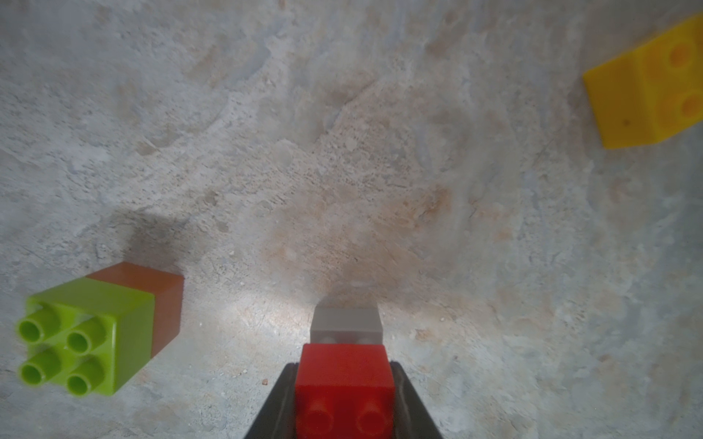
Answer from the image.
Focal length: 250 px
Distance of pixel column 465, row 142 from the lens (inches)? That's 4.3 in.
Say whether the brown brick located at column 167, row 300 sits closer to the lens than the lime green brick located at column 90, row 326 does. No.
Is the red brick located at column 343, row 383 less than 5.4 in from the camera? Yes.
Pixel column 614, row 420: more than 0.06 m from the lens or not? Yes.
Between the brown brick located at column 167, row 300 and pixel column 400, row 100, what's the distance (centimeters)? roughly 13.5 cm
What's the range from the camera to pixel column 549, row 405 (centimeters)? About 13.3 cm.
